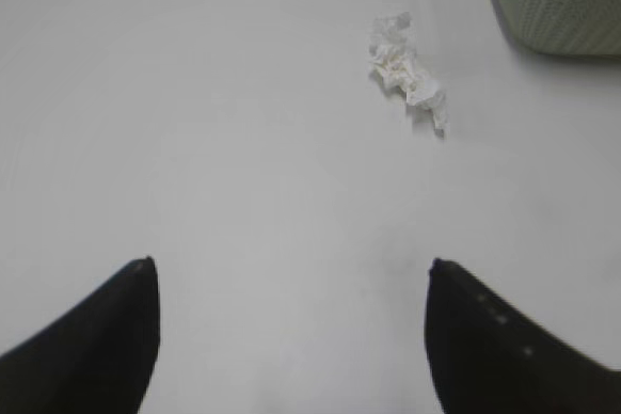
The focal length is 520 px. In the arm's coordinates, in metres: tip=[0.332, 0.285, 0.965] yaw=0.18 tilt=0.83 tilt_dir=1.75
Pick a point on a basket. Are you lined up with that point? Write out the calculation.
Basket: at (560, 9)
Spot straight below the gripper: (285, 378)
Offset right in the image ~ 0.184 m
Offset up in the image ~ 0.227 m
Image right, in the arm's axes = (cos(yaw), sin(yaw)) = (cos(0.18), sin(0.18)) = (0.984, 0.179)
Image up, in the arm's axes = (-sin(yaw), cos(yaw)) = (-0.179, 0.984)
Move = offset right * image right + offset up * image up = 0.184 * (0.984, 0.179) + 0.227 * (-0.179, 0.984) = (0.140, 0.256) m
Target = tip + move = (0.332, 0.285) + (0.140, 0.256) = (0.472, 0.541) m
Distance to move = sqrt(0.140**2 + 0.256**2) = 0.292 m
Lined up (within 0.02 m)? 0.292 >= 0.02, so no
